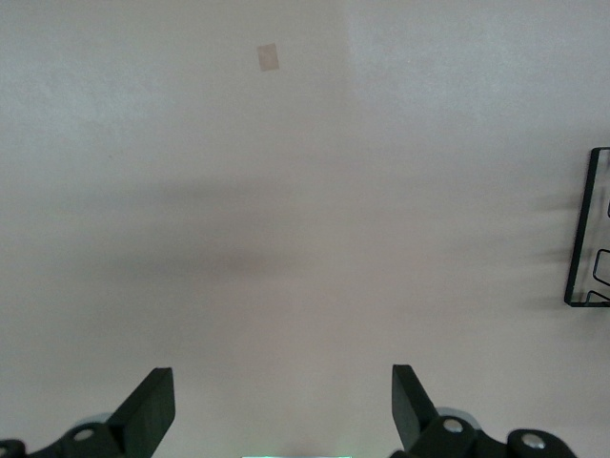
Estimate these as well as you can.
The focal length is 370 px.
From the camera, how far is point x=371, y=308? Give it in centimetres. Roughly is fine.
About 55cm from the camera.

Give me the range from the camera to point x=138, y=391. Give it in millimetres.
About 128mm.

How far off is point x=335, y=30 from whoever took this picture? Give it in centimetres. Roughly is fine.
I'd say 45cm.

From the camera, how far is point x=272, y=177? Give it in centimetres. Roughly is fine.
Point x=272, y=177 sits about 50cm away.

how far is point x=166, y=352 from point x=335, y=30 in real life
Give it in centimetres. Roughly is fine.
Estimated: 53cm.

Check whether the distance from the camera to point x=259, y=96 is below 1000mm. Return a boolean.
true

